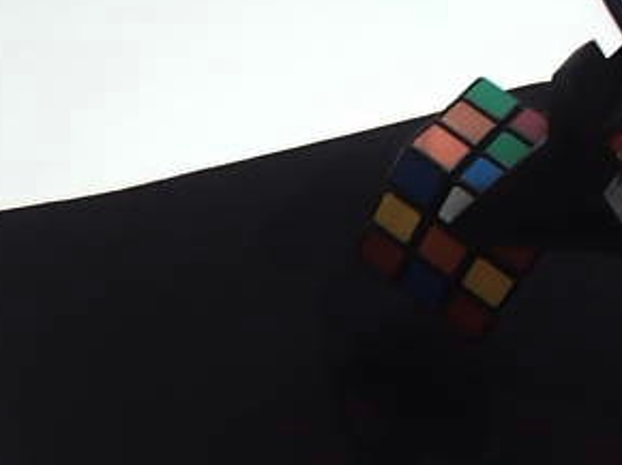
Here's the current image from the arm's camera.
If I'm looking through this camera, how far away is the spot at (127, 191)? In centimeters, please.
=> Roughly 42.6 centimeters.
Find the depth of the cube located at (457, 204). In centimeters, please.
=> Roughly 33.6 centimeters.
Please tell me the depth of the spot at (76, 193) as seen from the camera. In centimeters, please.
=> Roughly 42.3 centimeters.
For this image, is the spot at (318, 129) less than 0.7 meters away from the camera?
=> Yes.
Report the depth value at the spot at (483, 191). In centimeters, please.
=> Roughly 32.7 centimeters.
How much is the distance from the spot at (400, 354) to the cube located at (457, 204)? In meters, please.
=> Roughly 0.082 meters.
